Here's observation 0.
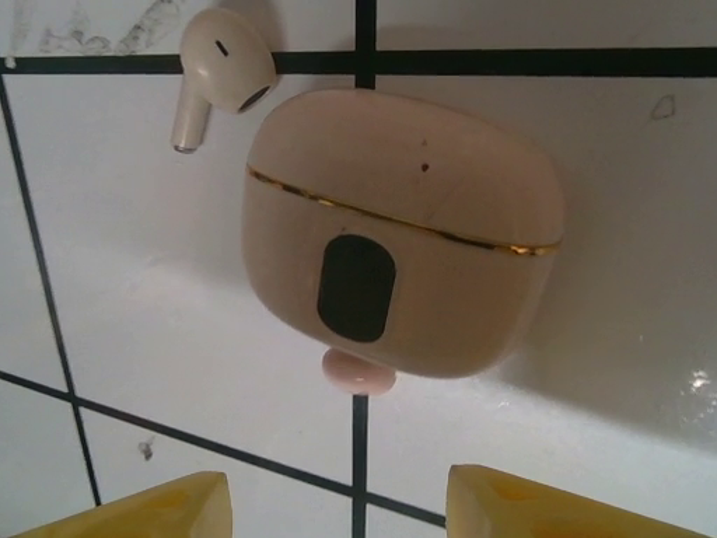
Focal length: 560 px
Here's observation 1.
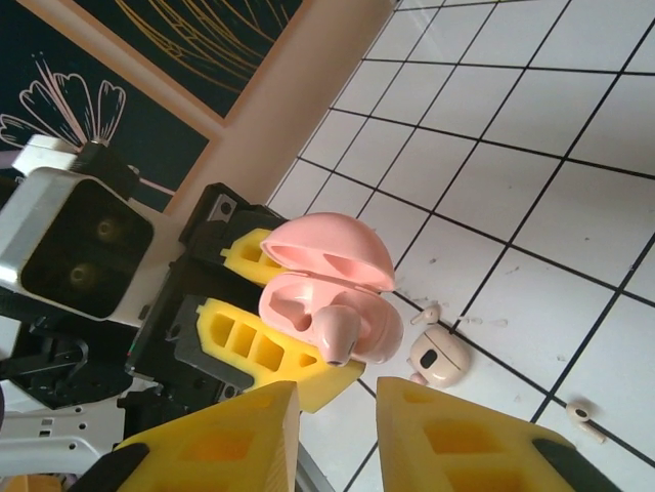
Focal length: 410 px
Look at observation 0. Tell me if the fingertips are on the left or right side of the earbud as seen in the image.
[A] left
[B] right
[B]
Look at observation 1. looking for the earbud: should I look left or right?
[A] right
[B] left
[A]
